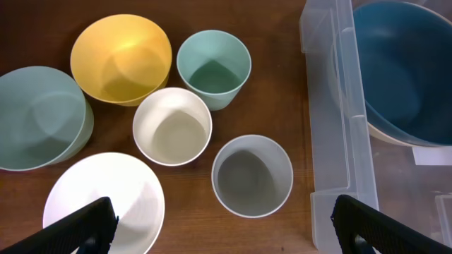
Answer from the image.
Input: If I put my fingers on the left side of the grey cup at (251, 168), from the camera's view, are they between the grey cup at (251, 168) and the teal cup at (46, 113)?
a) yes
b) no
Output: a
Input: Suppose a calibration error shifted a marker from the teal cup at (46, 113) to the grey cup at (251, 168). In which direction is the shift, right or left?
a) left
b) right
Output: b
